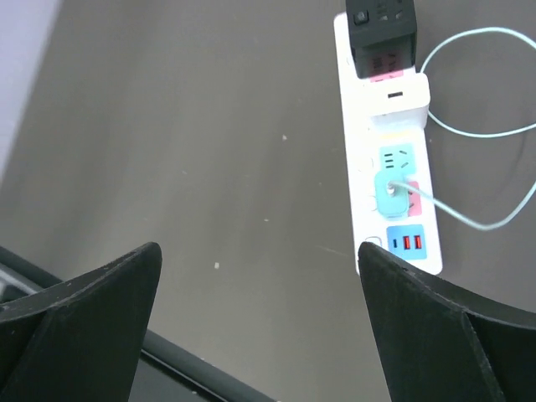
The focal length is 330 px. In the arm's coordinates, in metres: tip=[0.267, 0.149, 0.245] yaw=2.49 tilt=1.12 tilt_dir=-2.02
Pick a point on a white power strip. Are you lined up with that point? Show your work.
White power strip: pixel (383, 121)
Where the gripper would land if lowered vertically: (345, 262)
Offset right in the image: about 0.054 m
Offset up in the image: about 0.130 m
Image right, in the arm's axes = (cos(yaw), sin(yaw)) = (cos(2.49), sin(2.49)) = (-0.795, 0.606)
Image up, in the arm's axes = (-sin(yaw), cos(yaw)) = (-0.606, -0.795)
Move = offset right * image right + offset up * image up = 0.054 * (-0.795, 0.606) + 0.130 * (-0.606, -0.795) = (-0.122, -0.071) m
Target = tip + move = (0.267, 0.149) + (-0.122, -0.071) = (0.145, 0.078) m
Length of the move = sqrt((-0.122)^2 + (-0.071)^2) = 0.141 m
Lined up (within 0.02 m)? 0.141 >= 0.02, so no
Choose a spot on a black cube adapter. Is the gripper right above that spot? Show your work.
Black cube adapter: pixel (382, 25)
Where the gripper would land if lowered vertically: (345, 262)
Offset right in the image: about 0.060 m
Offset up in the image: about 0.213 m
Image right, in the arm's axes = (cos(yaw), sin(yaw)) = (cos(2.49), sin(2.49)) = (-0.795, 0.606)
Image up, in the arm's axes = (-sin(yaw), cos(yaw)) = (-0.606, -0.795)
Move = offset right * image right + offset up * image up = 0.060 * (-0.795, 0.606) + 0.213 * (-0.606, -0.795) = (-0.177, -0.133) m
Target = tip + move = (0.267, 0.149) + (-0.177, -0.133) = (0.090, 0.016) m
Length of the move = sqrt((-0.177)^2 + (-0.133)^2) = 0.221 m
Lined up (within 0.02 m)? 0.221 >= 0.02, so no
